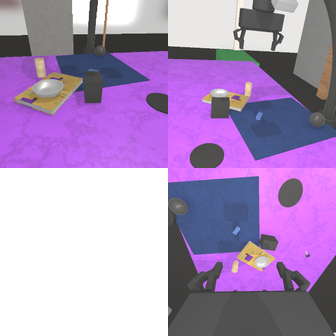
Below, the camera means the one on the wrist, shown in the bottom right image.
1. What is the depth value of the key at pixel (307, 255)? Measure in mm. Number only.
511
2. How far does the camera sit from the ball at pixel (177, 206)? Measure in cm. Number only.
30.5
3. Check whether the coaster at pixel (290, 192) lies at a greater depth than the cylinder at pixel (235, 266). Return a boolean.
False
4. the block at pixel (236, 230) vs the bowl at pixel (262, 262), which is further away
bowl
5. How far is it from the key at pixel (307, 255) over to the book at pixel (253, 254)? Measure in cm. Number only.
32.7
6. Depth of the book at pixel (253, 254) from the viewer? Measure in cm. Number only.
47.6
